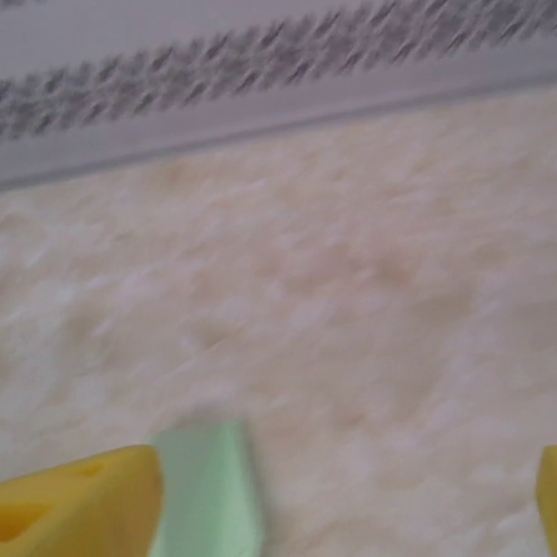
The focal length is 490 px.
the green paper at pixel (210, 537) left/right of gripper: Left.
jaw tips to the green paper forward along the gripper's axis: 0.145 m.
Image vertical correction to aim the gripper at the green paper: Down.
